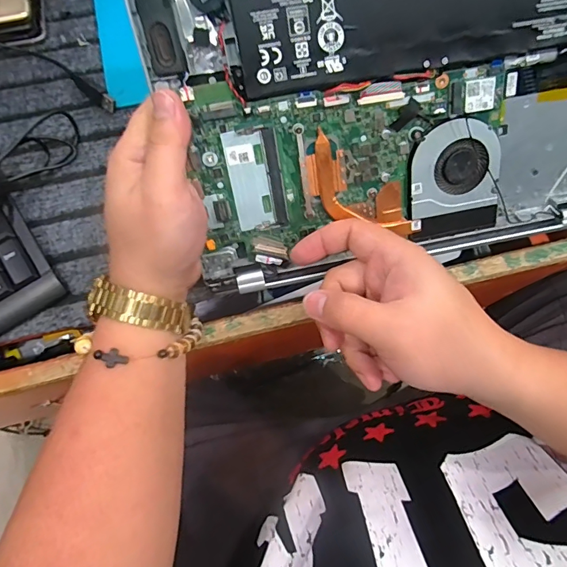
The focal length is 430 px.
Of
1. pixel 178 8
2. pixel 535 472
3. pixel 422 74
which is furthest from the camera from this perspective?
pixel 535 472

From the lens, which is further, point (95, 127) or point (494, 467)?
point (95, 127)

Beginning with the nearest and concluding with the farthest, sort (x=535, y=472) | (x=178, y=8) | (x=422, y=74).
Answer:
(x=178, y=8)
(x=422, y=74)
(x=535, y=472)

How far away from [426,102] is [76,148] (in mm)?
287

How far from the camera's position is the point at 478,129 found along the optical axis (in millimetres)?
291

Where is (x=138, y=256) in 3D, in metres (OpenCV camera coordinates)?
(-0.088, -0.017, 0.268)

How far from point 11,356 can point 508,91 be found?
0.524m

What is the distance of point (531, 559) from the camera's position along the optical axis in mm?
252

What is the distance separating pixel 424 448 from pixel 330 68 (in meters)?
0.293

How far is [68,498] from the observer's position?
0.256 m

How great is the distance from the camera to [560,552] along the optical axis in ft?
0.810

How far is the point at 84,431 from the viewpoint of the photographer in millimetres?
264

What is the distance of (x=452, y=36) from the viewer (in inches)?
10.11

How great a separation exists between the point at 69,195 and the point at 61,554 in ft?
0.830

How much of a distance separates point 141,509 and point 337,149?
0.846 ft

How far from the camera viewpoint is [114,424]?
0.876 feet

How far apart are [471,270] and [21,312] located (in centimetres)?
34.2

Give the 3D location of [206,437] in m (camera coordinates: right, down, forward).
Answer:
(-0.088, 0.177, 0.518)

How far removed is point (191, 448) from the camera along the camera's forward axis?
50.8cm

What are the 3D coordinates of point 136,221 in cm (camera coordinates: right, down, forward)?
(-8.6, -3.7, 25.8)

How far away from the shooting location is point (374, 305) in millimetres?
254

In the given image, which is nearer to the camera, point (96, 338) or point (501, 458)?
point (96, 338)
